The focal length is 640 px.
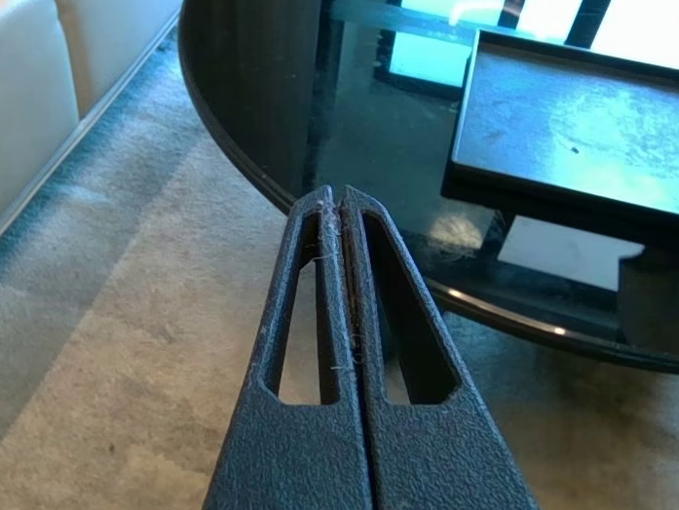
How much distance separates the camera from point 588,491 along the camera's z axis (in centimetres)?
86.6

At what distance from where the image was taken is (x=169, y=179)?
118.4cm

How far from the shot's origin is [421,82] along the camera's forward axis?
0.68 m

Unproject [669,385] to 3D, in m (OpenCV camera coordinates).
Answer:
(0.486, 0.194, 0.990)

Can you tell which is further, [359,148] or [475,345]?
[475,345]

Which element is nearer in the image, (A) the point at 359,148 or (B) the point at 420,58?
(A) the point at 359,148

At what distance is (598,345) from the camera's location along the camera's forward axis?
0.48 meters

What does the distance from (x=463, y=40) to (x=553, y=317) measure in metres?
0.39

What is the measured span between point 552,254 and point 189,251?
688mm

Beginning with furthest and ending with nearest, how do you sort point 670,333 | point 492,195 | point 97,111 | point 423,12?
point 97,111
point 423,12
point 492,195
point 670,333

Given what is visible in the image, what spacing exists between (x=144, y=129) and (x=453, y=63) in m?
0.77

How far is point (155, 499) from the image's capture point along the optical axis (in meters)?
0.79

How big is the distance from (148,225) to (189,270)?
13.2 centimetres

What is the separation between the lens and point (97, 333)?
0.94m

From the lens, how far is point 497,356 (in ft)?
3.25

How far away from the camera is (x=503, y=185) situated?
57.9 centimetres

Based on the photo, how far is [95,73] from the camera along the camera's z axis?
1048mm

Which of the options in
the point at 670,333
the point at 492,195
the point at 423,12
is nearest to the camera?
the point at 670,333

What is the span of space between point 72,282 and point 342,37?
59.3cm

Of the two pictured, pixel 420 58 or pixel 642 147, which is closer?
pixel 642 147

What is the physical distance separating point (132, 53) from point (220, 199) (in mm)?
327

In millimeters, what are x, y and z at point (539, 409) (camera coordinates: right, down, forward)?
(282, 220, 938)

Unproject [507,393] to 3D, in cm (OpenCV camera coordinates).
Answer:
(23.9, 20.1, 94.9)
